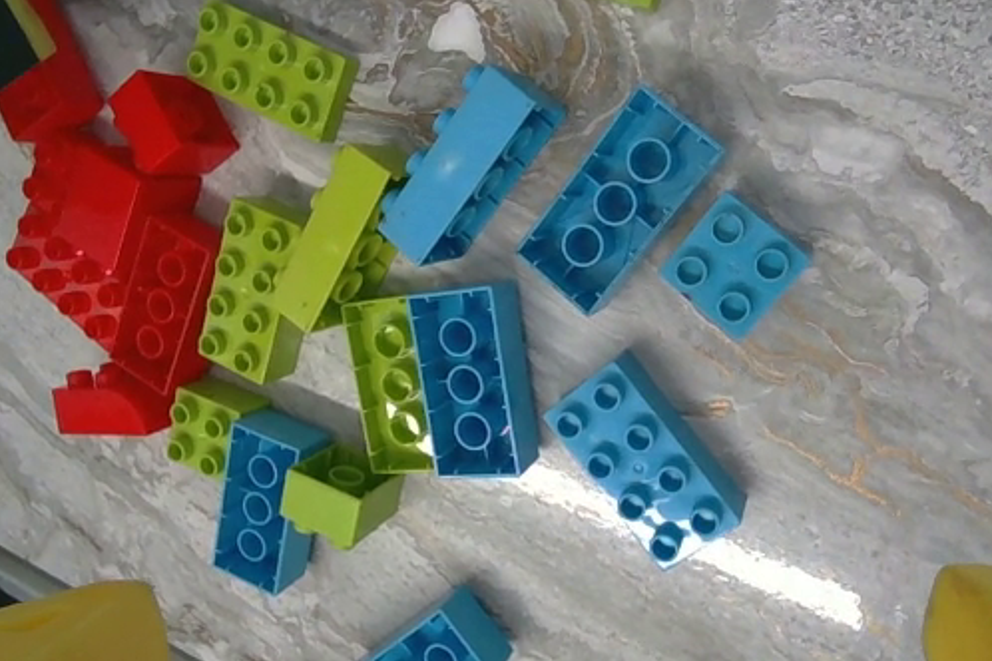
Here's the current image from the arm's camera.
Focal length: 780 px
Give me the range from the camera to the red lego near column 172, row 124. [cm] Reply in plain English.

The distance from the camera to the red lego near column 172, row 124 is 27 centimeters.

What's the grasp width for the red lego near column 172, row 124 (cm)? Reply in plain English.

The red lego near column 172, row 124 measures 4 centimeters across.

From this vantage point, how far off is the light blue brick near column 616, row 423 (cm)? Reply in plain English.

The distance between the lens and the light blue brick near column 616, row 423 is 25 centimeters.

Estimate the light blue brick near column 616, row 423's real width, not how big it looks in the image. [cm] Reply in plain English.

A grasp on the light blue brick near column 616, row 423 requires a jaw opening of about 3 centimeters.

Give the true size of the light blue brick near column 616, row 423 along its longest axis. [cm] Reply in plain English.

End to end, the light blue brick near column 616, row 423 spans about 6 centimeters.

